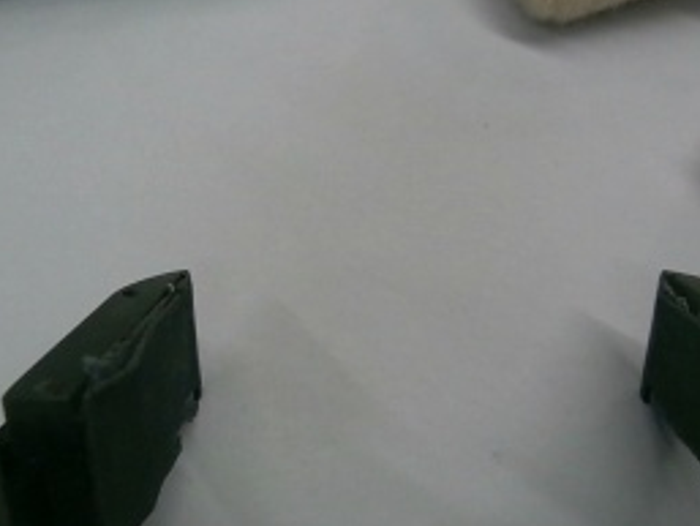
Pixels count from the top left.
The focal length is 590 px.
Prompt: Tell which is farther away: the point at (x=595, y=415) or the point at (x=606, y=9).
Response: the point at (x=606, y=9)

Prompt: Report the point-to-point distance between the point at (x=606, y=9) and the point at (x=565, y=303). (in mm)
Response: about 88 millimeters

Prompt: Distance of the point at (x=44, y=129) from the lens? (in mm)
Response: about 136 millimeters

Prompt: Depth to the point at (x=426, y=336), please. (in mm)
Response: about 108 millimeters

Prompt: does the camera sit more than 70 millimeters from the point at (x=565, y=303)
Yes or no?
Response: yes

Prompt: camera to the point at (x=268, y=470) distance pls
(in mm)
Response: about 97 millimeters

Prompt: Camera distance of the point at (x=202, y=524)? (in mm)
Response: about 93 millimeters

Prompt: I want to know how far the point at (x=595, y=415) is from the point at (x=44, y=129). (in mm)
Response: about 129 millimeters

